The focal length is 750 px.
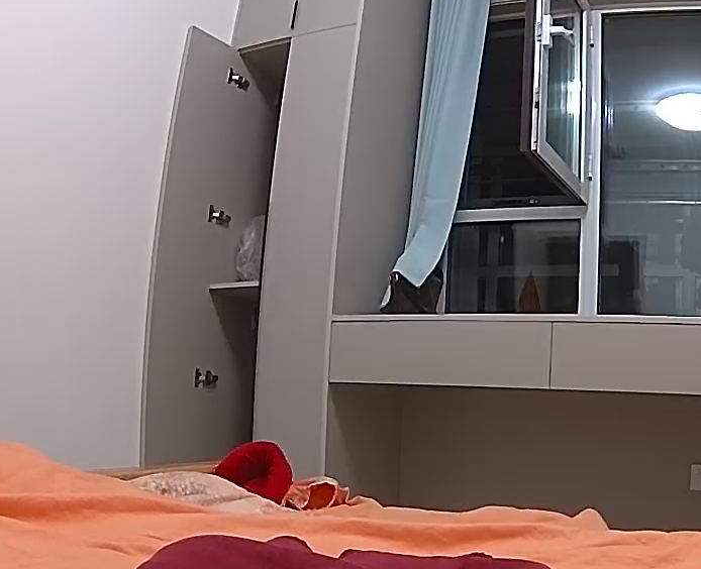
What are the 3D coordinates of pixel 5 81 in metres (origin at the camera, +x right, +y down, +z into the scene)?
(-1.030, -0.632, 1.997)

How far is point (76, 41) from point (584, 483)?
223.5cm

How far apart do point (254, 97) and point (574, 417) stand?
1738 millimetres

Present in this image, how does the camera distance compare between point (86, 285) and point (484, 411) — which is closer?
point (86, 285)

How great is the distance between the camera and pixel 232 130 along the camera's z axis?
2.825 meters

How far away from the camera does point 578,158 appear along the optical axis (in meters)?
2.702

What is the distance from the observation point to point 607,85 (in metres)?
2.942

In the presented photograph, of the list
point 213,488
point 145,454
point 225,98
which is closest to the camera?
point 213,488

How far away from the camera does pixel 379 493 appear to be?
99.75 inches

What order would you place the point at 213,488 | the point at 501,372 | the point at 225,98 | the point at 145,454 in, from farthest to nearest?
1. the point at 225,98
2. the point at 145,454
3. the point at 501,372
4. the point at 213,488

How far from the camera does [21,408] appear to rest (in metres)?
2.032

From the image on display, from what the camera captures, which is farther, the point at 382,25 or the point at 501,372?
the point at 382,25

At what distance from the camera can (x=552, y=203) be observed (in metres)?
2.821

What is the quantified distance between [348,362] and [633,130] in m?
1.542

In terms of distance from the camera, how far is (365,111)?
101.55 inches

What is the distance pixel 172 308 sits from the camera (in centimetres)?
255.8

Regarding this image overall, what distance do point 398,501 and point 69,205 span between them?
155.9 cm

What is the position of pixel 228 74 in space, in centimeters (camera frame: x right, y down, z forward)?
(-49.1, -82.1, 281.7)

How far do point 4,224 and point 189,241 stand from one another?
760 millimetres

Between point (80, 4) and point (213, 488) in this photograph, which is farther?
point (80, 4)

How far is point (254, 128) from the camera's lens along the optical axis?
2938 millimetres

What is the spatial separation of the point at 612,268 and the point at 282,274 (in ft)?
4.156

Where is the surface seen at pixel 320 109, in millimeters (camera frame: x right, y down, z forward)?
(-119, -608, 2561)
